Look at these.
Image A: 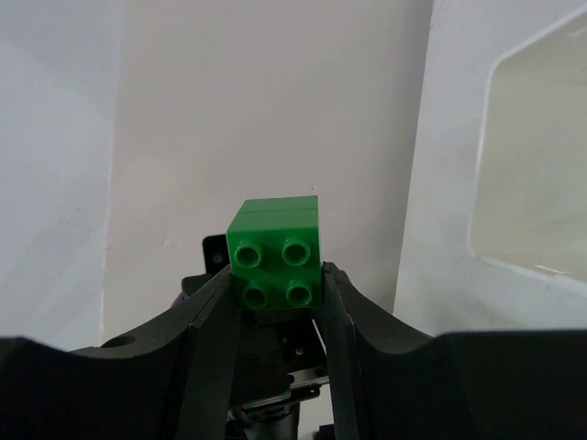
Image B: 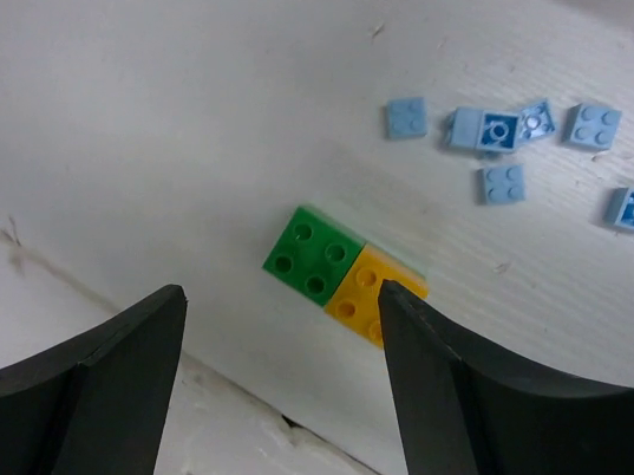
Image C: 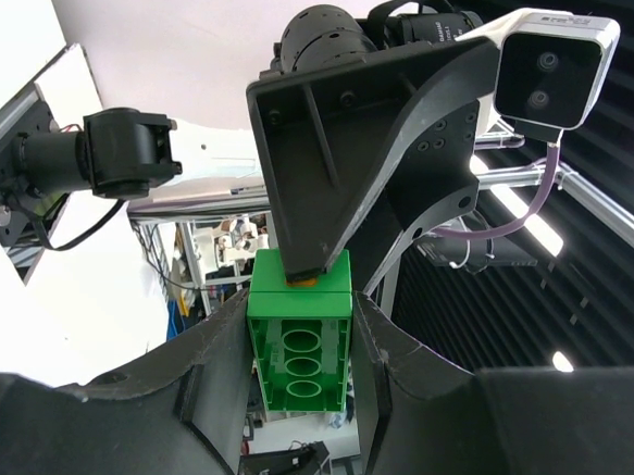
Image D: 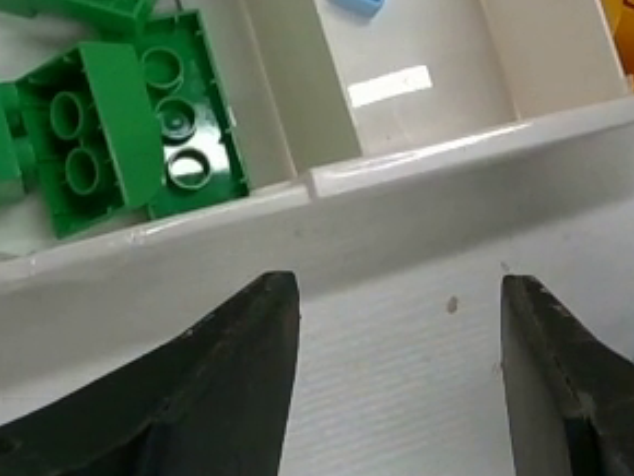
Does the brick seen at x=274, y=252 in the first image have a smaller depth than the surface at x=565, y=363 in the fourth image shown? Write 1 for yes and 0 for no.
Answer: 0
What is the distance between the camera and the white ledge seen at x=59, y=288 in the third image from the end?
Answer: about 24.4 centimeters
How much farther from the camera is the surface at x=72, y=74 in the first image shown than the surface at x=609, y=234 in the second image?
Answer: 44.5 centimeters
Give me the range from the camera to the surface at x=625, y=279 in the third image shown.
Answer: about 296.4 centimeters
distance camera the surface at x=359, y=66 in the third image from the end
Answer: about 21.1 centimeters
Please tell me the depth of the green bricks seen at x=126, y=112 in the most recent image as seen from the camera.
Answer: about 23.9 centimeters
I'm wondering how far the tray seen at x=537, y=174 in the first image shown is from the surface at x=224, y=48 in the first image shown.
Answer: about 57.3 centimeters
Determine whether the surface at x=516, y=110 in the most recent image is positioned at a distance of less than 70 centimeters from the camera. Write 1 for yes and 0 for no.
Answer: 1
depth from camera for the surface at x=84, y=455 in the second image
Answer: about 7.9 centimeters
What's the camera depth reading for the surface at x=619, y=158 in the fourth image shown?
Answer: about 31.7 centimeters
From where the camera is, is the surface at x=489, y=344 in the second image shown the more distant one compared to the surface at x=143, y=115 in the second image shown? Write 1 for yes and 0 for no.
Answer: 0
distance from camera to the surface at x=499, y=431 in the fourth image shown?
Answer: about 28.9 centimeters
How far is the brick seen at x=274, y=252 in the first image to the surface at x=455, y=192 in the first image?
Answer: about 42.3 centimeters
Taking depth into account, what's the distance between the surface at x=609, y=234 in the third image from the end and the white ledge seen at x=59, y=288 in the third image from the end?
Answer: about 26.8 centimeters
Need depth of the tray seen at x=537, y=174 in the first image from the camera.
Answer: about 25.8 centimeters
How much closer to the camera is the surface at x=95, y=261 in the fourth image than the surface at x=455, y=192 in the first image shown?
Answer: 29.9 centimeters
